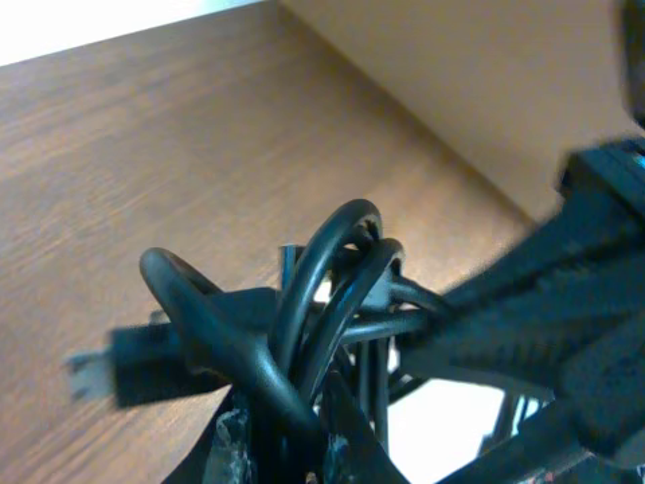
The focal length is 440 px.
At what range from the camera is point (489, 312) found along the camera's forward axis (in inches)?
5.25

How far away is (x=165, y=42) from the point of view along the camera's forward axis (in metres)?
0.662

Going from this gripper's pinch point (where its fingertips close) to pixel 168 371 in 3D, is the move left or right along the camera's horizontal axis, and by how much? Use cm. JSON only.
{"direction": "left", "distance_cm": 3.0}

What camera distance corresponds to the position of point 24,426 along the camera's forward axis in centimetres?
33.1

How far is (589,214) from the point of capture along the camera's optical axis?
0.456 feet

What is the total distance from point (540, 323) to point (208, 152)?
0.520 m

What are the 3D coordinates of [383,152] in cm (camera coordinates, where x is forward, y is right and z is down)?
(75.8, 10.4, -15.4)

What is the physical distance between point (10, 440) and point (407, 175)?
25.11 inches

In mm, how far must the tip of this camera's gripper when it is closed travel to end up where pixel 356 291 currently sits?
28

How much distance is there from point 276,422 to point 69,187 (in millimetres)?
475

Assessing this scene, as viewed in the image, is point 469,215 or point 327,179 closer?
point 327,179

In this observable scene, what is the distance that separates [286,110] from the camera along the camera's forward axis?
70.2 cm

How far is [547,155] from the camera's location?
797 mm

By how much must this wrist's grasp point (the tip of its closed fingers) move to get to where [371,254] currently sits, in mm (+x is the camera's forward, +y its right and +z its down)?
(16, 18, -31)

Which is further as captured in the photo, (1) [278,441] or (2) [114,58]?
(2) [114,58]

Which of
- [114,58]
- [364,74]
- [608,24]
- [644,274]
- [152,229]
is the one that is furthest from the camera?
[364,74]

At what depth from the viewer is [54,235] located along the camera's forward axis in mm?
423

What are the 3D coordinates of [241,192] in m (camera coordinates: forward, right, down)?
(0.563, -0.106, -0.064)

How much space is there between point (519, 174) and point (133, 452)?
777mm

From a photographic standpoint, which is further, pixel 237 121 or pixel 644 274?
pixel 237 121

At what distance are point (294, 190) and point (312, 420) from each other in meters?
0.542

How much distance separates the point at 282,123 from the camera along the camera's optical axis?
68.0cm

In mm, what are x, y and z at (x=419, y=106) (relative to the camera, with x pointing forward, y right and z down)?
(870, 191, -266)

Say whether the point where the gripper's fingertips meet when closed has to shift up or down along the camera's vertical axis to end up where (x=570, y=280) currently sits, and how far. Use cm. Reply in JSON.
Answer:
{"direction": "up", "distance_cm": 2.3}

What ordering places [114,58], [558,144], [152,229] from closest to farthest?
1. [152,229]
2. [114,58]
3. [558,144]

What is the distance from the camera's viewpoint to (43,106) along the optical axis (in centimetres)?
49.9

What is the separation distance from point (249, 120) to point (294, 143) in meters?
0.076
